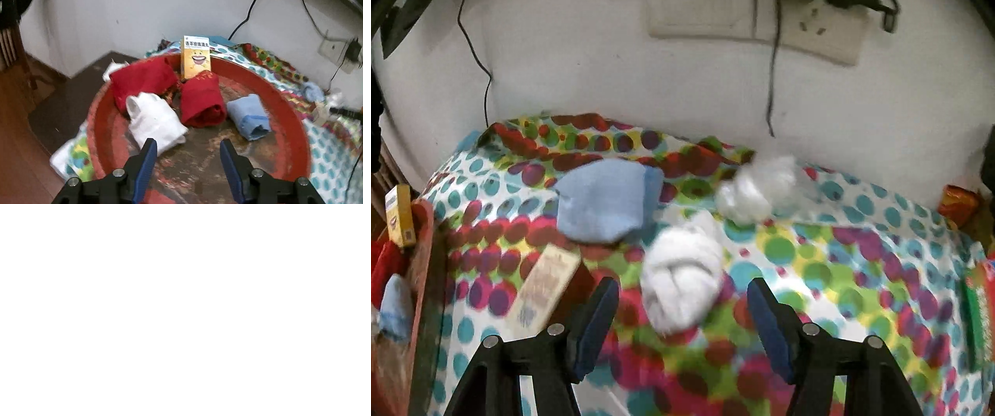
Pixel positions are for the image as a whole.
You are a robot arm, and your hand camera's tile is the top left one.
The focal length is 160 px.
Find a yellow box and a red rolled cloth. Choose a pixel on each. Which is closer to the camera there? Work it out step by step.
Yellow box: at (196, 56), depth ~ 28.3 cm
Red rolled cloth: at (203, 101), depth ~ 20.9 cm
Comparison: 20.9 < 28.3
Answer: red rolled cloth
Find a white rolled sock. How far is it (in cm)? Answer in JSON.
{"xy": [155, 120], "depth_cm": 17.0}
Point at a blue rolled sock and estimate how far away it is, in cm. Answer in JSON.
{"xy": [249, 116], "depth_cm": 20.7}
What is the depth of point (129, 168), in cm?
7.9
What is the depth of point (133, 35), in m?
0.57
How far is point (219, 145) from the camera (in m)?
0.21
